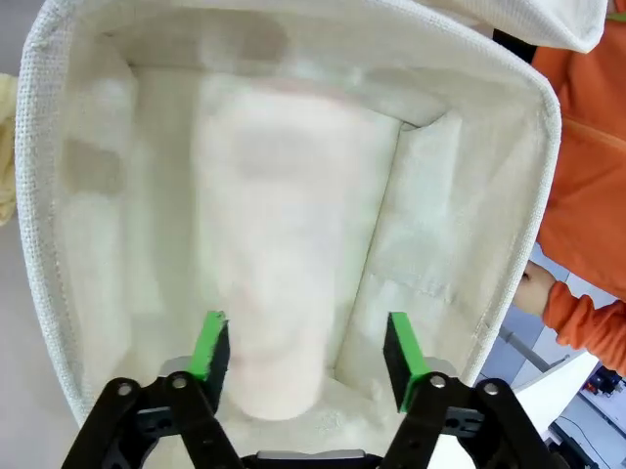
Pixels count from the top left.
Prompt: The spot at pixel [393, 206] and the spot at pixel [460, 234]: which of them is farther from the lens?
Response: The spot at pixel [393, 206] is more distant.

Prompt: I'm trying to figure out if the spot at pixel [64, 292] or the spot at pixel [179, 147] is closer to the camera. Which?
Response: The spot at pixel [64, 292] is in front.

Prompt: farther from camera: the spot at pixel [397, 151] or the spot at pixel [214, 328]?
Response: It would be the spot at pixel [397, 151].

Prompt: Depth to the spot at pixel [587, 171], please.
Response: Roughly 0.316 metres from the viewpoint.

